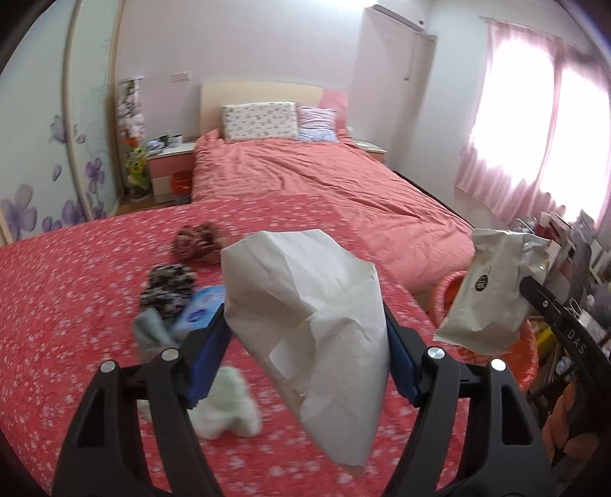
Taking the spot at pixel (245, 319) as the reference, the spot at pixel (424, 69) is farther away by 1.99 meters.
Of the spot at pixel (454, 224) and the spot at pixel (214, 148), the one with the larger depth is the spot at pixel (214, 148).
The picture puts the spot at pixel (175, 277) at a depth of 0.23 meters.
